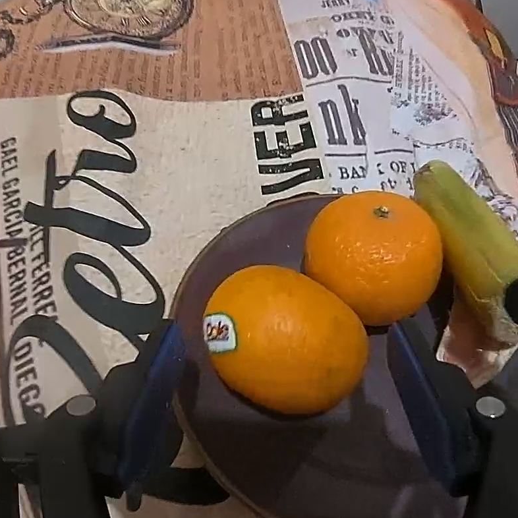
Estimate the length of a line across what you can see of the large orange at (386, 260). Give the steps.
Actual size ≈ 6.3 cm
Edge pixels: (324, 208), (429, 296)
Size in the image = √((429 − 324)² + (296 − 208)²) = 137 px
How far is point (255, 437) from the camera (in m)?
0.141
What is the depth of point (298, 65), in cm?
32.0
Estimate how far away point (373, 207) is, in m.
0.180
